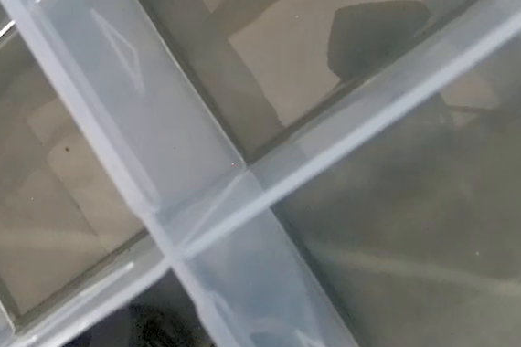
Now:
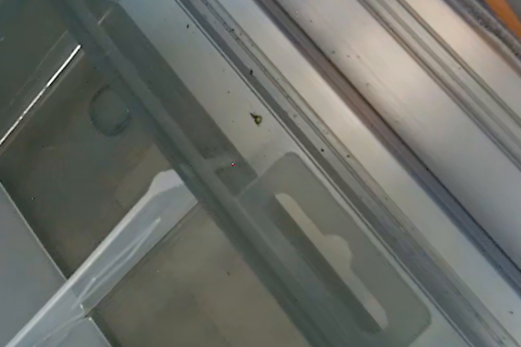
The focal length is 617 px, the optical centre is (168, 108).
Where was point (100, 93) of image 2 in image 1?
out of view
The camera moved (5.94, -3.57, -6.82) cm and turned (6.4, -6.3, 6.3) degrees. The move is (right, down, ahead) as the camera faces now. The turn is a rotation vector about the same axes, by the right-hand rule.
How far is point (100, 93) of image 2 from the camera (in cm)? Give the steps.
In image 1: out of view, so can't triangulate
Estimated depth ≈ 19.6 cm
